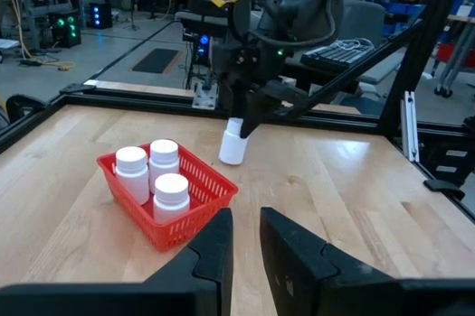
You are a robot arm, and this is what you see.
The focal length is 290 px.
[request] Which half of the photo would you search to find the smooth round cap at <163, 147>, right or left?
[reply] left
[request] Relative to the small white pill bottle at <130, 171>, is the camera's pointing error a rightward one?
[reply] yes
